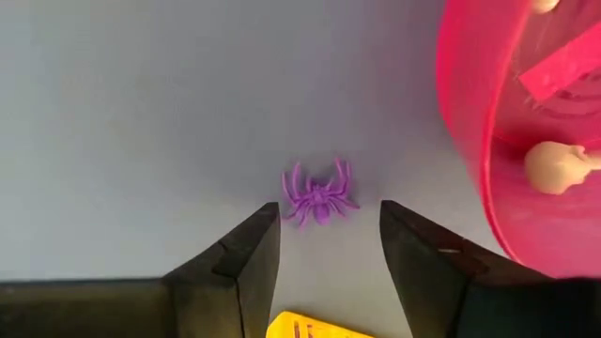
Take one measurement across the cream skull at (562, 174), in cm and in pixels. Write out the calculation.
True size ≈ 1.6 cm
Endpoints: (562, 144), (562, 192)
Size in the image = 192 - 144 = 48 px
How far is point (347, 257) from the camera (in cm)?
13.1
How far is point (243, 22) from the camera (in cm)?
8.2
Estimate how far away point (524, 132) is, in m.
0.097
